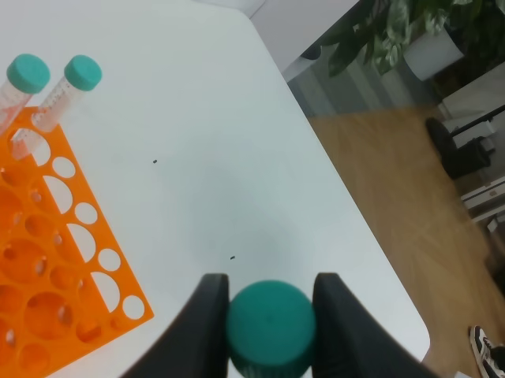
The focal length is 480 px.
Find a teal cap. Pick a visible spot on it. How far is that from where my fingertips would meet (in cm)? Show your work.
Where the fingertips would meet: at (270, 308), depth ≈ 12.4 cm
Teal cap: at (271, 327), depth ≈ 10.6 cm
Ahead = object depth - fingertip depth = 10.6 - 12.4 = -1.8 cm
Right of the fingertips ≈ 0.0 cm
Down from the fingertips ≈ 0.0 cm
Straight-line distance = √(ahead² + right² + down²) = √((-1.8)² + 0.0² + 0.0²) = 1.8 cm
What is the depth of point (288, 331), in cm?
10.6
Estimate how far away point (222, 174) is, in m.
0.54
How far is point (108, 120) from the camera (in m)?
0.45
